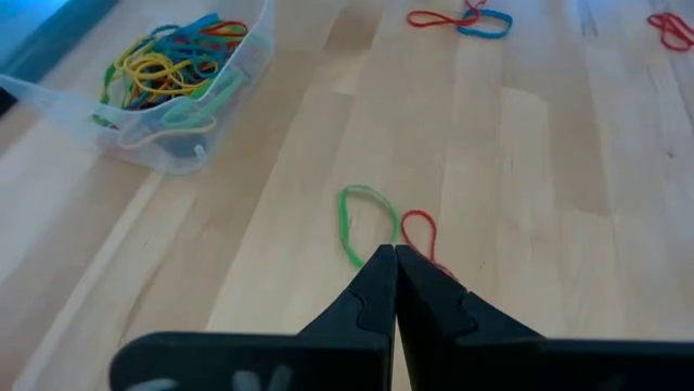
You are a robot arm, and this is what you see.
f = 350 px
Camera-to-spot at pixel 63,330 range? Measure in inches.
roughly 8.7 inches
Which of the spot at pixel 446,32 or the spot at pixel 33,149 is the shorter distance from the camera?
the spot at pixel 33,149
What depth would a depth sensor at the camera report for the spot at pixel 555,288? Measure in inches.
roughly 10.0 inches
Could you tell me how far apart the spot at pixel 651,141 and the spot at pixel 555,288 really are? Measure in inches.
roughly 7.8 inches
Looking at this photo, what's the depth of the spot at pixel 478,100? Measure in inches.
roughly 13.6 inches
